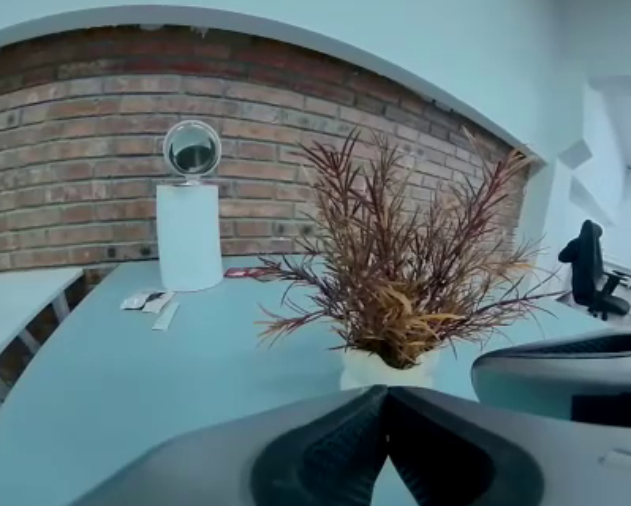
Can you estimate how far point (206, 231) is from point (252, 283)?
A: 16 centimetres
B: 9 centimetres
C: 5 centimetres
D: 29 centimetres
A: 16 centimetres
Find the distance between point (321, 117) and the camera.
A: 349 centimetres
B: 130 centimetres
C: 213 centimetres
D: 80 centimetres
D: 80 centimetres
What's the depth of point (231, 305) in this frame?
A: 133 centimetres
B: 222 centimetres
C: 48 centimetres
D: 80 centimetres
C: 48 centimetres
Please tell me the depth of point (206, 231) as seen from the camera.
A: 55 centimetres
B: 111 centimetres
A: 55 centimetres
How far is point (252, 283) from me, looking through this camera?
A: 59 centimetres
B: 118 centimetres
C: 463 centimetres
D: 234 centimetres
A: 59 centimetres
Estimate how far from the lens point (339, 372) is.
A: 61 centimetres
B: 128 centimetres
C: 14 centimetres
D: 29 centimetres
D: 29 centimetres
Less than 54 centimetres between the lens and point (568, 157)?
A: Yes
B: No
B: No
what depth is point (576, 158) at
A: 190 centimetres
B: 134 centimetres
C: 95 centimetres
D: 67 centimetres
C: 95 centimetres
